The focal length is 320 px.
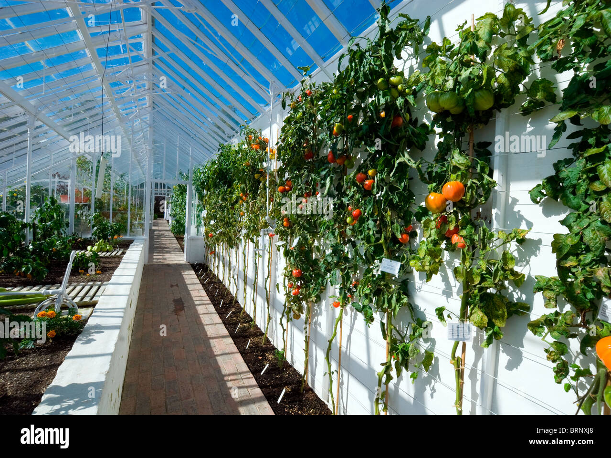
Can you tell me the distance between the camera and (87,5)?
3.34 meters

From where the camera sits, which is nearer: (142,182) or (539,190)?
(539,190)

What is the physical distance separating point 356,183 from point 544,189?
1.06 m

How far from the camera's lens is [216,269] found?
24.1 ft

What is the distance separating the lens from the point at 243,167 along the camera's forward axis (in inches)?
171

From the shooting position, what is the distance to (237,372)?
124 inches

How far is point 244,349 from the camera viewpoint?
3696 mm

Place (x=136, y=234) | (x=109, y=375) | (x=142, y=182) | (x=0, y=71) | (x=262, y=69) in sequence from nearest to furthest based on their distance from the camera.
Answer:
(x=109, y=375), (x=262, y=69), (x=0, y=71), (x=136, y=234), (x=142, y=182)

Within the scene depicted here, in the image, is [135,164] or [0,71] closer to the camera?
[0,71]

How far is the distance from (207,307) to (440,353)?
4.21m

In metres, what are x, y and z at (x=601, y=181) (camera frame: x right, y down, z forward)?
(0.89, -0.14, 0.95)

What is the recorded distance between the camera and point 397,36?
69.8 inches

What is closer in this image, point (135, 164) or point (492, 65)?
point (492, 65)

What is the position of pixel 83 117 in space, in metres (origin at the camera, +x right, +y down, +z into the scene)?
(-4.77, -2.41, 6.81)

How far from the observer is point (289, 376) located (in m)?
3.18

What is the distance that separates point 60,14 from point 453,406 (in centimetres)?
533

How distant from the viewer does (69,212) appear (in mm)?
8260

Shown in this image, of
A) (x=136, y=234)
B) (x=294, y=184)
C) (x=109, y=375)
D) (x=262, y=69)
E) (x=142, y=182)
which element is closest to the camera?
(x=109, y=375)

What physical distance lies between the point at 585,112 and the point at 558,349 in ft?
2.59

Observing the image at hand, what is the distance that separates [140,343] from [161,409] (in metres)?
1.39

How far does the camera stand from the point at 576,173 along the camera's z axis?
3.36 ft

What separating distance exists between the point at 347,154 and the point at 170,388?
8.26 feet

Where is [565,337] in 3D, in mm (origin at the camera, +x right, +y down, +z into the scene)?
(856, 356, 1035)
